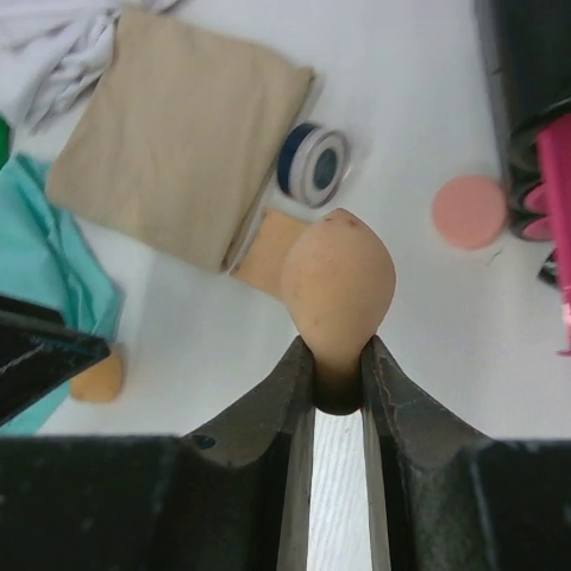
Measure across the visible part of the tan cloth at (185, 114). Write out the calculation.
Real span ≈ 20.4 cm
Edge pixels: (133, 236), (220, 36)
Apparent span = √((220 - 133)² + (236 - 36)²) = 218 px
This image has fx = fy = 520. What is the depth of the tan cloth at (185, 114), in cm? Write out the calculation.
Distance from the camera = focal length · real span / apparent span = 520 · 20.4 / 218 = 48.7 cm
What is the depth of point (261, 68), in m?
0.455
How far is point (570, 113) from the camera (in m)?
0.212
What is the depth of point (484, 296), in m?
0.377
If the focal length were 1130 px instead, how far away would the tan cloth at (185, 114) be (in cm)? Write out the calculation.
Distance from the camera = focal length · real span / apparent span = 1130 · 20.4 / 218 = 105.7 cm
